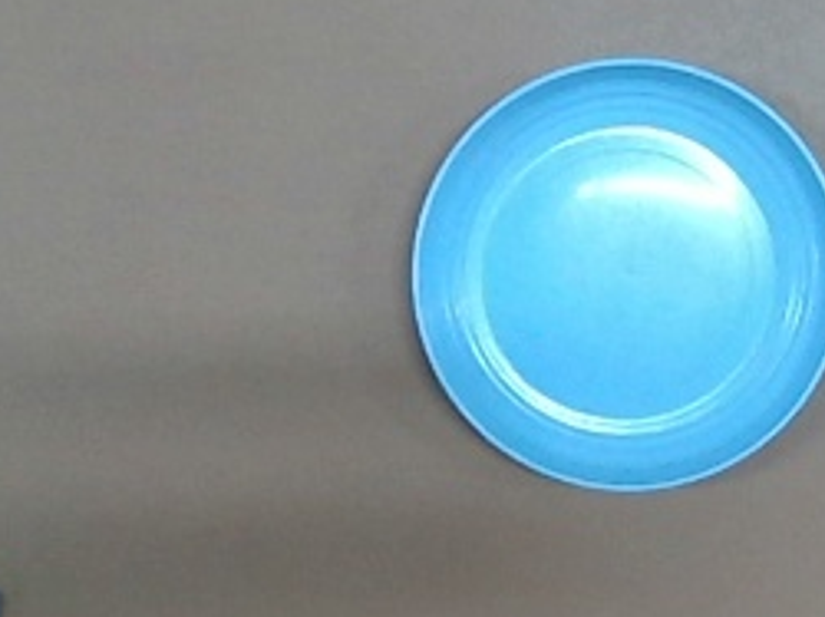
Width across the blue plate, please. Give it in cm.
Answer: 19.5cm
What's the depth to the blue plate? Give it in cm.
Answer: 59.6cm
